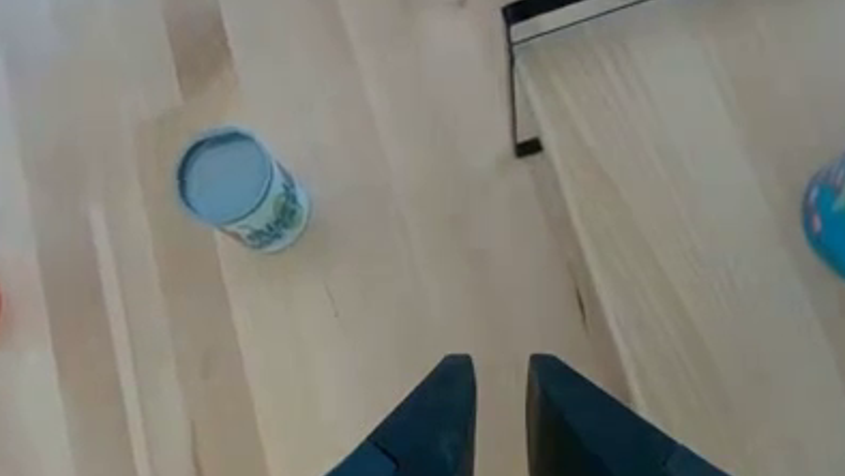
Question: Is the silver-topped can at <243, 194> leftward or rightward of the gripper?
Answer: left

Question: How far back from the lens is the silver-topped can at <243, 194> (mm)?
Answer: 441

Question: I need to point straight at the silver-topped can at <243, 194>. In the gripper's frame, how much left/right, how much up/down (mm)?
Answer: left: 131 and down: 54

